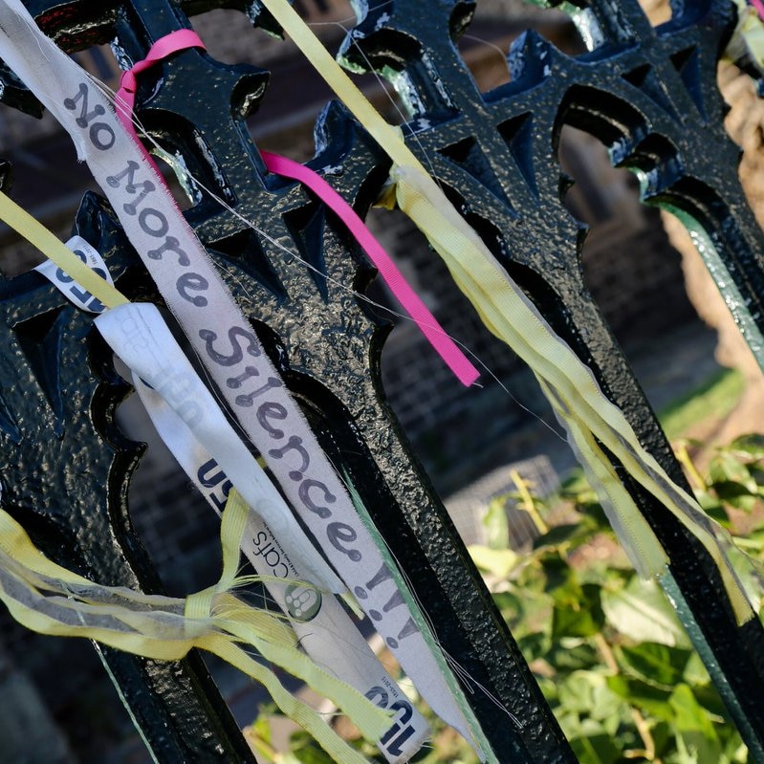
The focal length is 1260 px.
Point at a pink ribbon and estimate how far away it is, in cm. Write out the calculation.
Pixel: (325, 196)
Edge pixels: (144, 58), (477, 371)
Size in pixels = sqrt((477 - 144)^2 + (371 - 58)^2) = 457 px
Physical size: about 20.6 cm
Distance = focal length * physical size / size in pixels = 1260 * 20.6 / 457 = 56.8 cm
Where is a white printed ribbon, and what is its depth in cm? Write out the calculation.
Pixel: (207, 424)
Edge pixels: (118, 309), (336, 590)
Size in pixels = sqrt((336 - 118)^2 + (590 - 309)^2) = 356 px
Physical size: about 14.5 cm
Distance = focal length * physical size / size in pixels = 1260 * 14.5 / 356 = 51.3 cm
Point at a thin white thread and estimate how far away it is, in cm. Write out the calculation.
Pixel: (321, 273)
Edge pixels: (88, 75), (566, 442)
Size in pixels = sqrt((566 - 88)^2 + (442 - 75)^2) = 603 px
Physical size: about 25.6 cm
Distance = focal length * physical size / size in pixels = 1260 * 25.6 / 603 = 53.5 cm
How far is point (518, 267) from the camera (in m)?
0.622
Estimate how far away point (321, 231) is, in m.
0.574
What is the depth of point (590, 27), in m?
0.687
